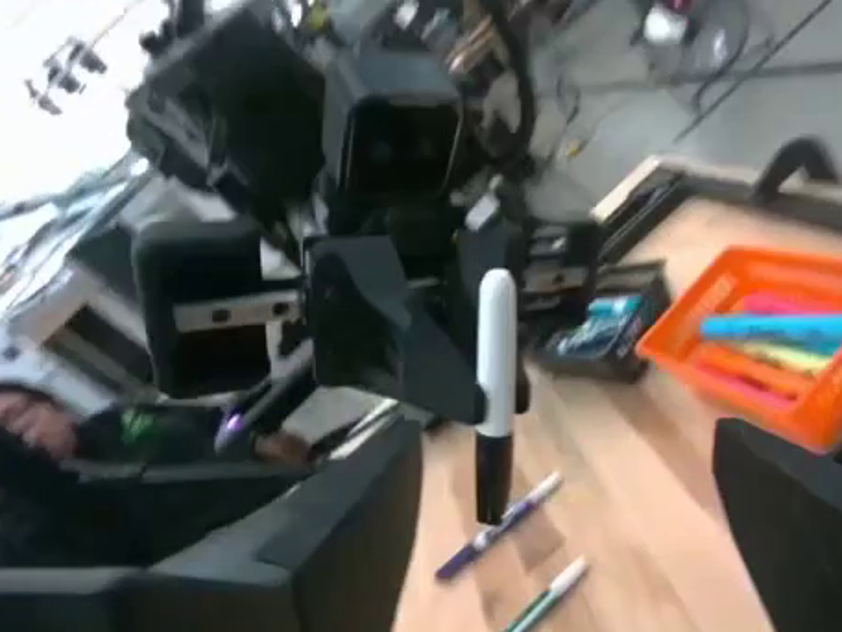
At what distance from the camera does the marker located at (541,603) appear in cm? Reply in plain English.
The distance between the lens and the marker located at (541,603) is 41.0 cm.
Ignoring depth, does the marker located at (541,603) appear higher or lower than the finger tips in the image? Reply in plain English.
The marker located at (541,603) is lower in the image.
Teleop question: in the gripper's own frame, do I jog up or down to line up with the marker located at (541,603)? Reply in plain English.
In the end effector's frame, pointing straight at the marker located at (541,603) requires the gripper to move down.
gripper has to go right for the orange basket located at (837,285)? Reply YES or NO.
YES
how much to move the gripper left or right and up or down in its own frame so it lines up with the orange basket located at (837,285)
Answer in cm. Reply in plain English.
Aligning the claw with the orange basket located at (837,285) in the end effector's frame takes 19.9 cm to the right and 4.8 cm down.
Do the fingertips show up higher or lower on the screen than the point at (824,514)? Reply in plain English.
In the photo, the fingertips appear higher than the point at (824,514).
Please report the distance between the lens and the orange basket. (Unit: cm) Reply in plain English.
The distance between the lens and the orange basket is 38.1 cm.
